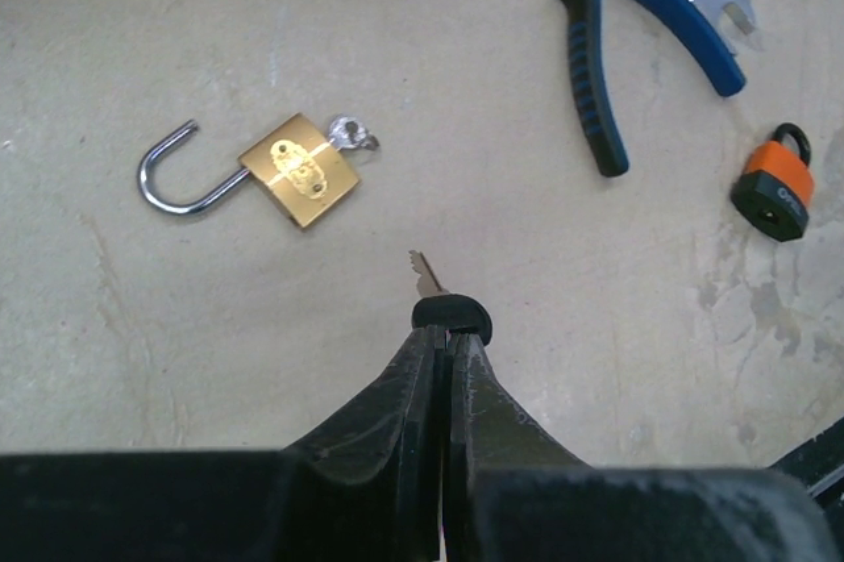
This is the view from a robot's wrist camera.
Wiping the photo from its left edge toward its right edge, which gets reached sooner, the key at (x=422, y=266) or the padlock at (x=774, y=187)? the key
In the camera image, which one lacks the other on its left side: the key at (x=422, y=266) or the padlock? the key
